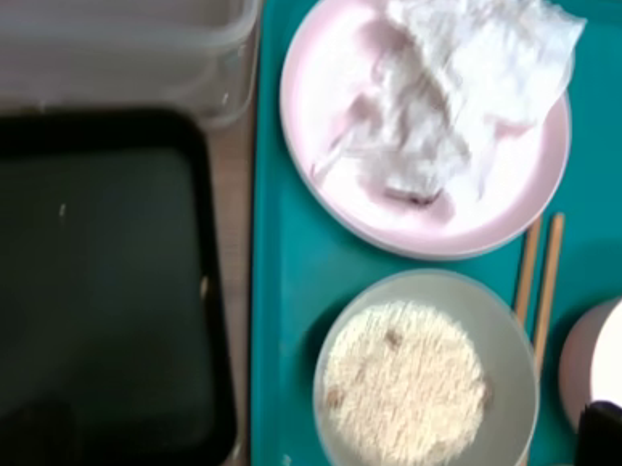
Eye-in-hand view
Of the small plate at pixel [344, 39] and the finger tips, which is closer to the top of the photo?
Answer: the small plate at pixel [344, 39]
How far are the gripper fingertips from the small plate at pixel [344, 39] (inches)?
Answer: 10.9 inches
